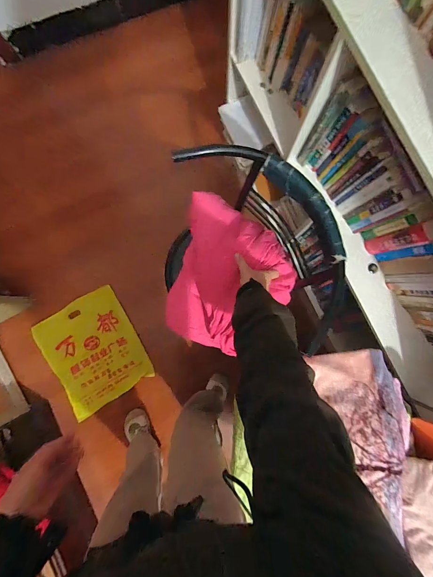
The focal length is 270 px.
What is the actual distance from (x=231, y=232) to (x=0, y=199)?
1431 millimetres

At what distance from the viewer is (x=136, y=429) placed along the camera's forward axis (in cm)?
116.8

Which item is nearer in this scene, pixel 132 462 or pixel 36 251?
pixel 132 462

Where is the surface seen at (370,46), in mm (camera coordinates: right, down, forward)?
(243, -381, 386)

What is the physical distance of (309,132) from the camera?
2.160ft

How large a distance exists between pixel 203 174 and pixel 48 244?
98.1cm

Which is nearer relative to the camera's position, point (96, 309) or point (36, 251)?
point (96, 309)

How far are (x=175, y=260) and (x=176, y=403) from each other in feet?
2.370

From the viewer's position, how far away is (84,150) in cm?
149.6

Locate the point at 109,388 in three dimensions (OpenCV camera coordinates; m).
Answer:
(-0.460, 0.429, 1.217)

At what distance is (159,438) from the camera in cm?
119.6

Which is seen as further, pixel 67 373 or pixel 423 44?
pixel 67 373

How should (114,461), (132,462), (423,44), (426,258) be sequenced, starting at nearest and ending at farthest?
(423,44) → (426,258) → (132,462) → (114,461)

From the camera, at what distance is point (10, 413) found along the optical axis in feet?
3.854

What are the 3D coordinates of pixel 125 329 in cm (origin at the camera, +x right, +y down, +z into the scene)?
(-39.9, 17.6, 122.3)

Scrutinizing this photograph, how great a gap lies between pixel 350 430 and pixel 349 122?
685 millimetres

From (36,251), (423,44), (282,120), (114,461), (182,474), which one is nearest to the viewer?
(423,44)

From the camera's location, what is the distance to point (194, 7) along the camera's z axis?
1258 mm

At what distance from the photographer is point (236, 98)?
0.965m

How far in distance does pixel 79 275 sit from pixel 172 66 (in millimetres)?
1246

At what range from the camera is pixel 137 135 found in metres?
1.451

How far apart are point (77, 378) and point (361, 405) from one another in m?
1.133

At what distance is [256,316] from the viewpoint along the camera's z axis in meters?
0.481
